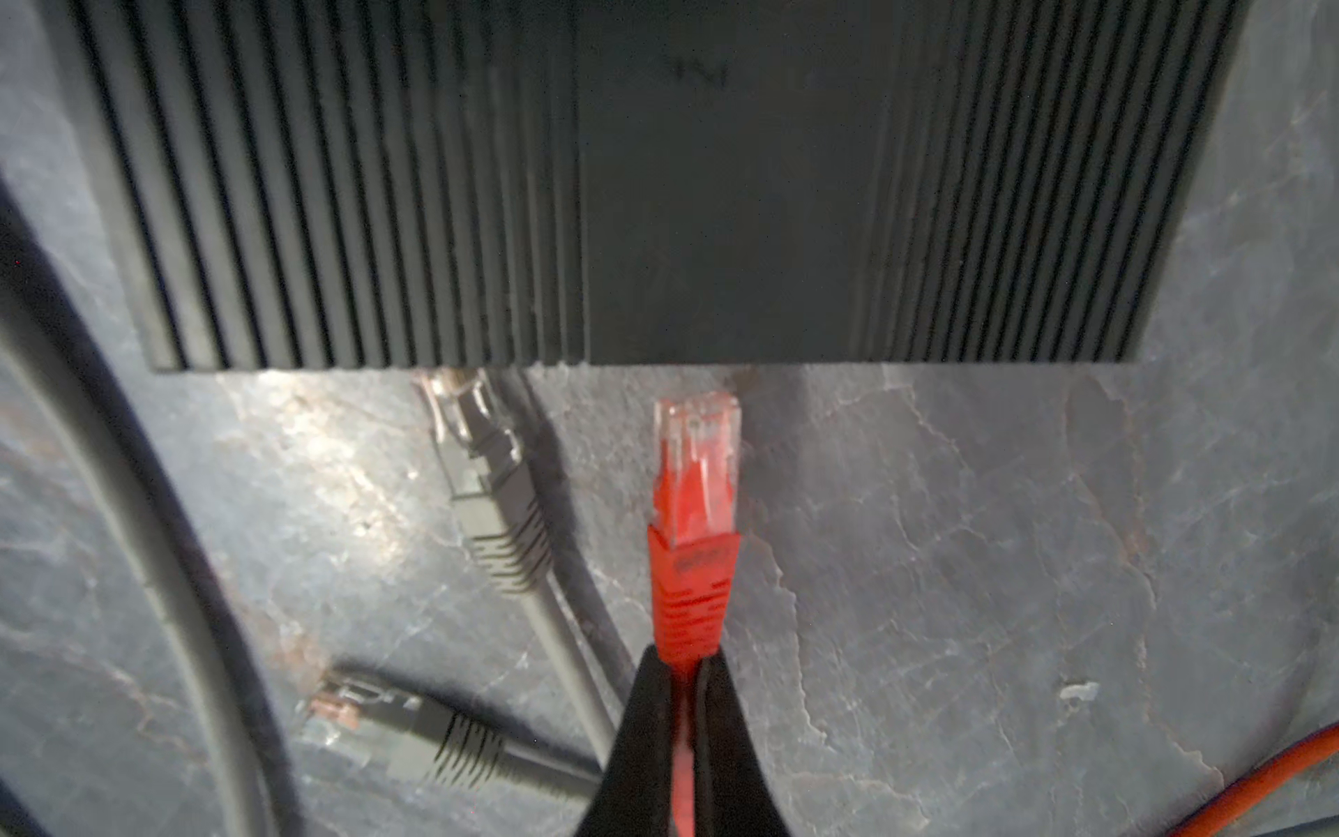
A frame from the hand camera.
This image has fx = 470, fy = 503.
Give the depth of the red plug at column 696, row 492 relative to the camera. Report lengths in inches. 2.9 in
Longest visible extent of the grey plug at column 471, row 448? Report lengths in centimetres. 3.7 cm
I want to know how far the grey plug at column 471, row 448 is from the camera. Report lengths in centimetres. 8.1 cm
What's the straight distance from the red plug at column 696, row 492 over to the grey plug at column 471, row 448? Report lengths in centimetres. 3.9 cm
